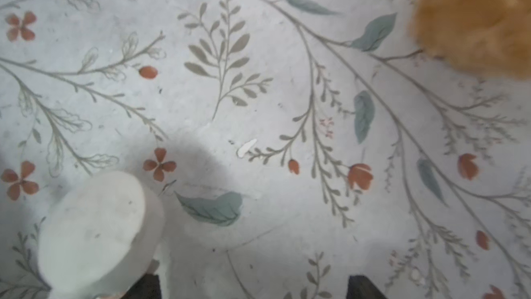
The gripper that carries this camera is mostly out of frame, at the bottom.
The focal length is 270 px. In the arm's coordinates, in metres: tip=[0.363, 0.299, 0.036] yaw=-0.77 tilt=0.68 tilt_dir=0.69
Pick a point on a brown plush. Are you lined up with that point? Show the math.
Brown plush: at (528, 1)
Spot straight below the gripper: (251, 278)
Offset right in the image ≈ 0.092 m
Offset up in the image ≈ 0.093 m
Image right, in the arm's axes = (cos(yaw), sin(yaw)) = (cos(-0.77), sin(-0.77)) = (0.718, -0.696)
Image up, in the arm's axes = (-sin(yaw), cos(yaw)) = (0.696, 0.718)
Move = offset right × image right + offset up × image up = 0.092 × (0.718, -0.696) + 0.093 × (0.696, 0.718) = (0.131, 0.003) m
Goal = tip + move = (0.363, 0.299) + (0.131, 0.003) = (0.494, 0.302) m
Length of the move = √(0.131² + 0.003²) = 0.131 m
Lined up (within 0.02 m)? 0.131 ≥ 0.02, so no
